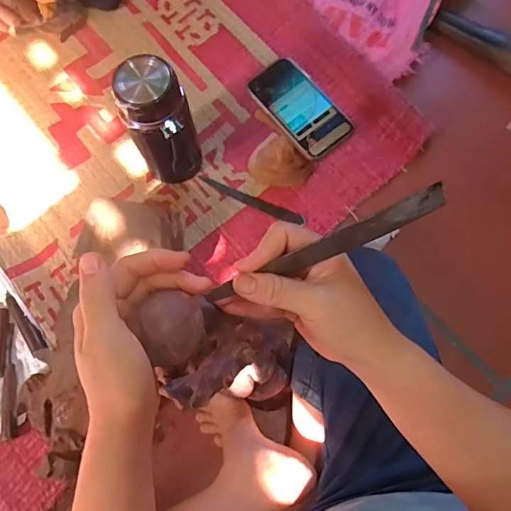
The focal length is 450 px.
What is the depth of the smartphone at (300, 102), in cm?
60.4
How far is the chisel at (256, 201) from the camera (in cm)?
76.9
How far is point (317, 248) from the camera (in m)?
0.302
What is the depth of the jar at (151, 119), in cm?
67.5
